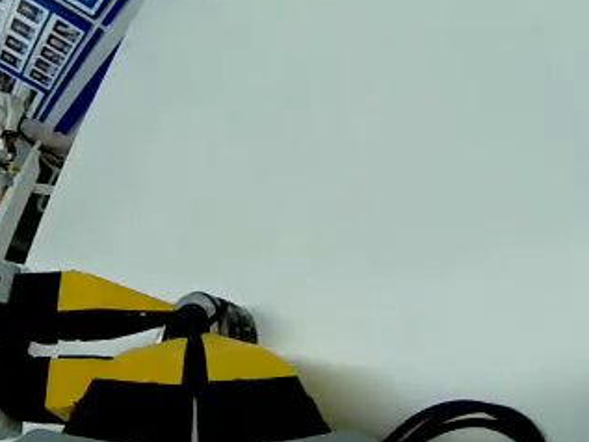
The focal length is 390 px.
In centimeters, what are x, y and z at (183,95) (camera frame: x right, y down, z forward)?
(-9.3, -10.7, 31.3)

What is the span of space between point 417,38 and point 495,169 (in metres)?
0.071

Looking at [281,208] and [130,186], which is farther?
[130,186]

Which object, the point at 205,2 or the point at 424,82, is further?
the point at 205,2

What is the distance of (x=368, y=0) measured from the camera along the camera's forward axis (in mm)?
176

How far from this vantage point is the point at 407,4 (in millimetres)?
154

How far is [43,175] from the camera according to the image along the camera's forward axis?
5.886 ft

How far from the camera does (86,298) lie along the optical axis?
0.137 metres

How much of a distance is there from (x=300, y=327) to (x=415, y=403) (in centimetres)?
5.1

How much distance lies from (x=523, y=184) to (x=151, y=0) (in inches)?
34.30

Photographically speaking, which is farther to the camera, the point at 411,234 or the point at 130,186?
the point at 130,186

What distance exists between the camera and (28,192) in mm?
1644

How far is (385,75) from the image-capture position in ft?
0.493

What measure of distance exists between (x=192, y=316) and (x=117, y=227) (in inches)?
7.38

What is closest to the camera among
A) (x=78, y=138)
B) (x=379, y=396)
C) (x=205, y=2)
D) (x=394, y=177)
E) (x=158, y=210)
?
(x=379, y=396)

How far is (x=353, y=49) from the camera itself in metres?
0.172

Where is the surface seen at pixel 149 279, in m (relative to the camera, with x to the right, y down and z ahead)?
(-0.084, 0.037, 0.221)

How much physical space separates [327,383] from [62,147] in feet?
7.486

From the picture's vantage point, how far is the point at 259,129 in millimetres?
204

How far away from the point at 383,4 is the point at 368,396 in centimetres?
16.4

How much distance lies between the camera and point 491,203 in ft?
0.335

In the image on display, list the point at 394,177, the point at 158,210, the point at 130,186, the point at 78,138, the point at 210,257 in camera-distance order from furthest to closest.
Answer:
the point at 78,138 > the point at 130,186 > the point at 158,210 > the point at 210,257 > the point at 394,177

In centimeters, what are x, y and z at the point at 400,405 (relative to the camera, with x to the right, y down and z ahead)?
(3.1, 5.0, 9.7)
